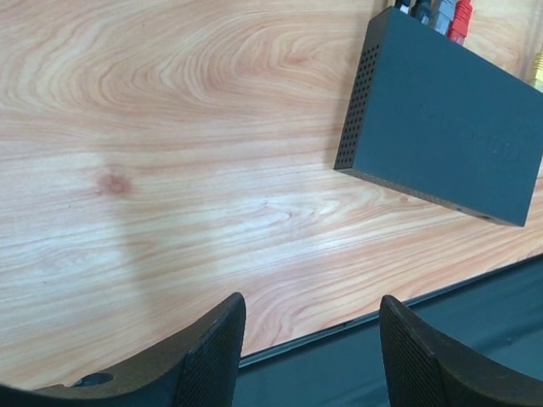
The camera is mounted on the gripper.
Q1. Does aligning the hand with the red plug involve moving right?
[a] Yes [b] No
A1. [a]

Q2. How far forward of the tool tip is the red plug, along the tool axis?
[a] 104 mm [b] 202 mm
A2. [b]

